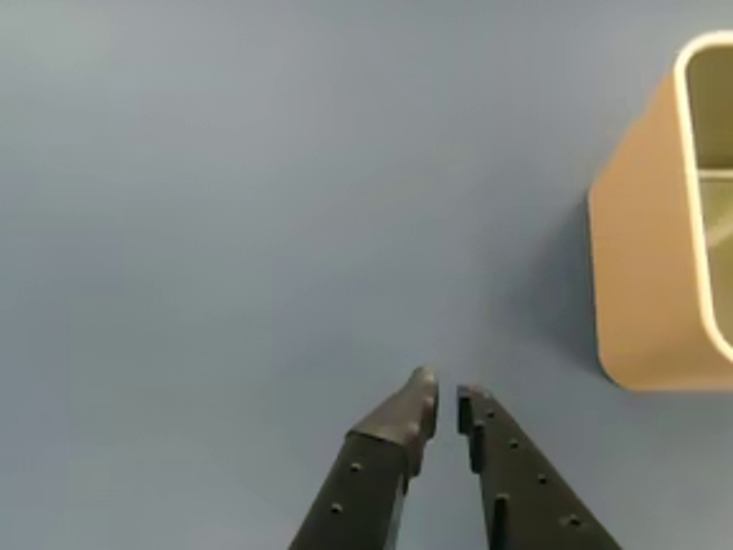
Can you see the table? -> yes
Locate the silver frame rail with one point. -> There isn't a silver frame rail in this view.
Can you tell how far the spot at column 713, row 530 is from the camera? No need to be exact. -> 194 mm
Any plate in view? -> no
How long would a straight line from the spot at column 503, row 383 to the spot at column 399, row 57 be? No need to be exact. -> 132 mm
